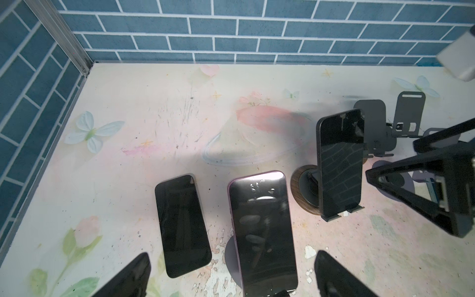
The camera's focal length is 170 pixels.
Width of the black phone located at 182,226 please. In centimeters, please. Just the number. 7.3
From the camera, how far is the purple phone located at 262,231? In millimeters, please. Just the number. 195
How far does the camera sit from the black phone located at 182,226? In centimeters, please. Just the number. 28.3
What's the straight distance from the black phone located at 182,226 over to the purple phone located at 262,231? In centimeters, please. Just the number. 15.0
